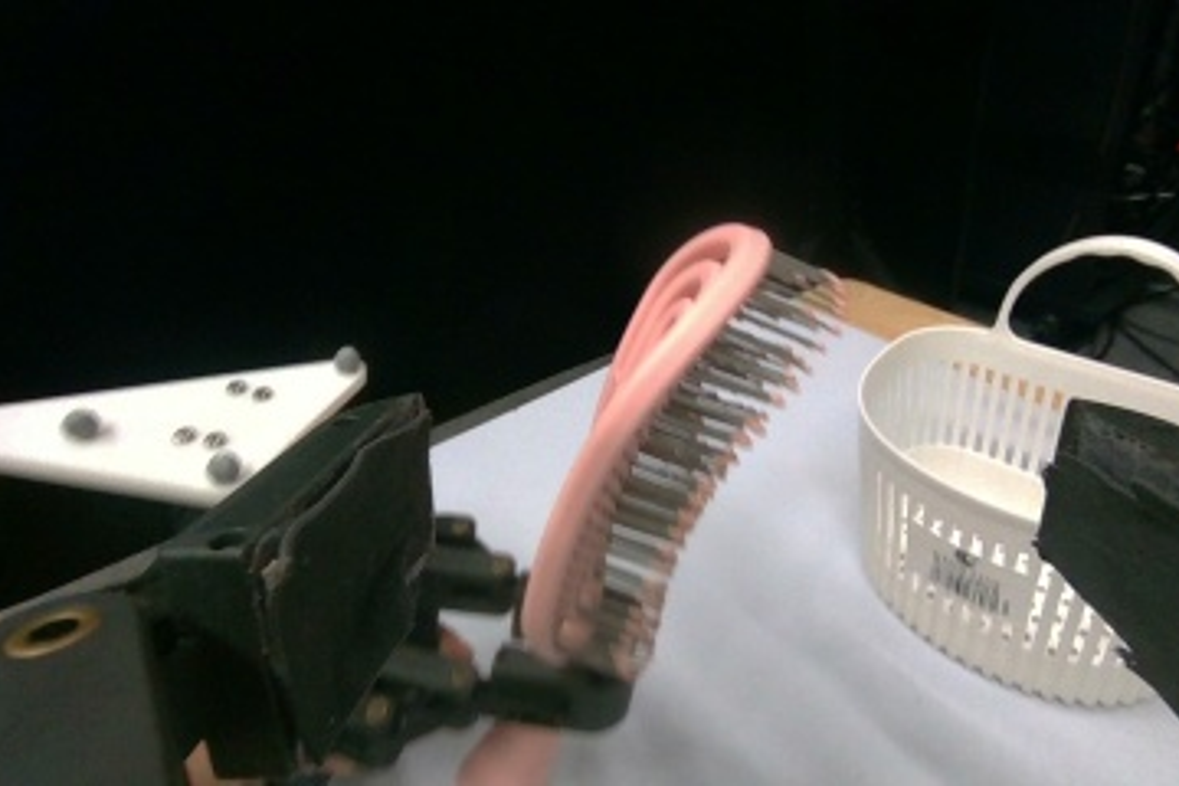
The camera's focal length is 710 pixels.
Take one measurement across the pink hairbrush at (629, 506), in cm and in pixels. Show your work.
Real size ≈ 10.7 cm
Edges: (544, 656), (773, 254)
Size in pixels = sqrt((773 - 544)^2 + (656 - 254)^2) = 463 px
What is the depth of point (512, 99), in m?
1.18
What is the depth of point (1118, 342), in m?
1.62
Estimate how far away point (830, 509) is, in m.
0.40
